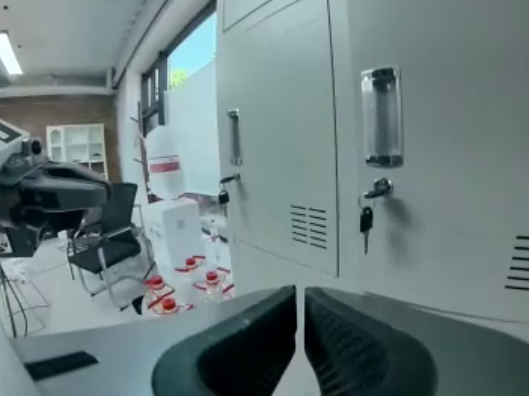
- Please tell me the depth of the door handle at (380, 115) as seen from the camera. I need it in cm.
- 25.6 centimetres
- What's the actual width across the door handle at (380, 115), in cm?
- 4.6 centimetres
